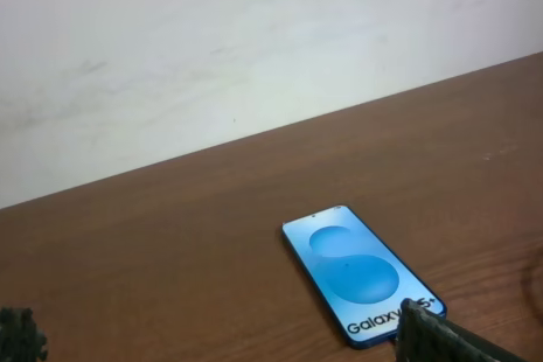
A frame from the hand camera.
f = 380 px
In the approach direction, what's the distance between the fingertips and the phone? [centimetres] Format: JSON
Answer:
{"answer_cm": 17.7}
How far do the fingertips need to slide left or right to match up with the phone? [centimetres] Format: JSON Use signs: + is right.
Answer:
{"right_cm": 11.8}
